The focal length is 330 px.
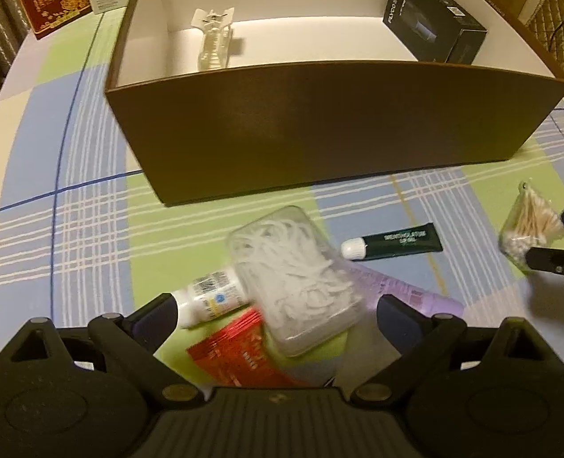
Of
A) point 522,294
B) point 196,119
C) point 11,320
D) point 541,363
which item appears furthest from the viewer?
point 522,294

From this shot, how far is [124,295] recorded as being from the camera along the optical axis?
0.213 metres

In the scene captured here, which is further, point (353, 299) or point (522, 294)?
point (522, 294)

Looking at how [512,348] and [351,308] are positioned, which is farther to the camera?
[351,308]

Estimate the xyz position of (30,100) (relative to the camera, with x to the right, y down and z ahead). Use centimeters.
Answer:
(-29.8, -14.9, 28.6)

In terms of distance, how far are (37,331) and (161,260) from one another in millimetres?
153

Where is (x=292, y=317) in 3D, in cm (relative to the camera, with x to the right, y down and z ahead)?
(0.6, 4.7, 16.9)

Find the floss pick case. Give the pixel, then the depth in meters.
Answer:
(293, 282), 0.183 meters

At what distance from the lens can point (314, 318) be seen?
168 mm

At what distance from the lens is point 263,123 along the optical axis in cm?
17.9

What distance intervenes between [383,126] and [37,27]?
19.53 inches

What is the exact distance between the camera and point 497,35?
24.2 cm

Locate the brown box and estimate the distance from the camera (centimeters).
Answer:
(329, 131), 19.6 centimeters

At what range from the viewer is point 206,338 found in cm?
19.4

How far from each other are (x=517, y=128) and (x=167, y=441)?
0.314m

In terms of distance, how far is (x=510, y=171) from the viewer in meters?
0.275

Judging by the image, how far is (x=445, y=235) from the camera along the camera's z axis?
0.244 meters

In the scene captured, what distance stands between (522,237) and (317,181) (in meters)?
0.182

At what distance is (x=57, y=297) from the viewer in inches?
8.14
